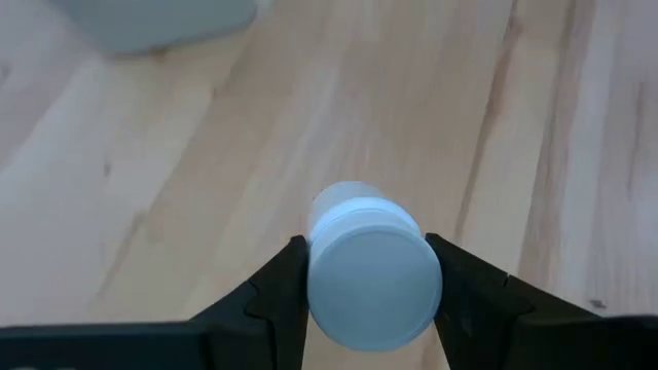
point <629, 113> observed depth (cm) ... 26.2
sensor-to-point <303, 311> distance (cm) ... 8.9
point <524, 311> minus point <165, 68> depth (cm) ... -17.7
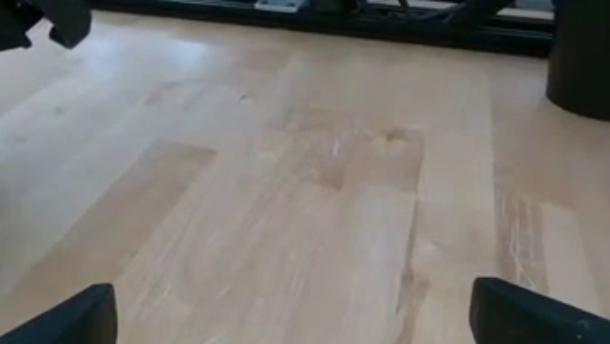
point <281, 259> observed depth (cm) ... 30.3
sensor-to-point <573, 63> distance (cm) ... 47.6
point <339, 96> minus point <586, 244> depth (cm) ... 16.0
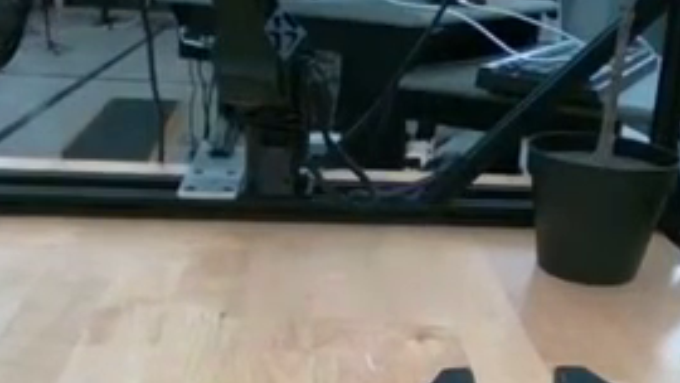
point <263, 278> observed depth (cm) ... 62.0
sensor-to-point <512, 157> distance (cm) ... 77.8
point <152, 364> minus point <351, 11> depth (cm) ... -72.6
